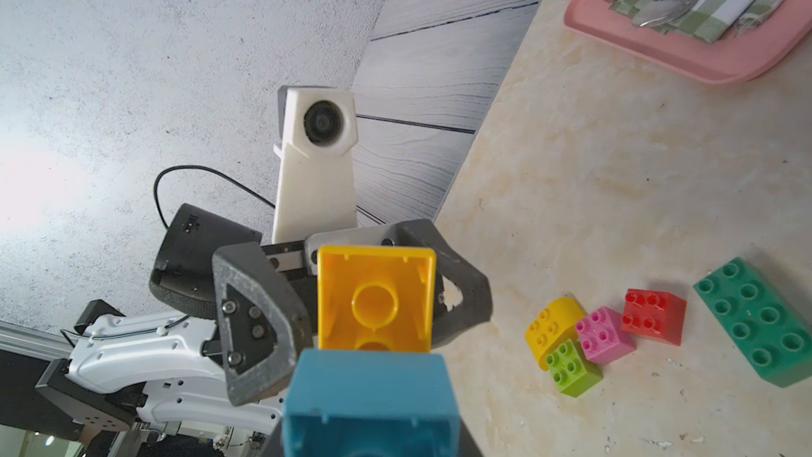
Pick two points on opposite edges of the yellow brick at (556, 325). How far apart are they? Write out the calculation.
Actual span ≈ 6.0 cm
Opposite edges: (531, 351), (578, 305)
Span in the image = √((578 - 531)² + (351 - 305)²) = 66 px
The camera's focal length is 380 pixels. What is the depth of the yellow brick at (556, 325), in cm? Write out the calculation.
Distance from the camera = focal length · actual span / span in the image = 380 · 6.0 / 66 = 34.5 cm
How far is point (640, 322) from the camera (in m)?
0.280
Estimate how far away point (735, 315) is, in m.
0.229
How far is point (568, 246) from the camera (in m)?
0.386
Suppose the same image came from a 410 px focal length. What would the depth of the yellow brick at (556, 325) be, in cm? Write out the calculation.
Distance from the camera = focal length · actual span / span in the image = 410 · 6.0 / 66 = 37.3 cm
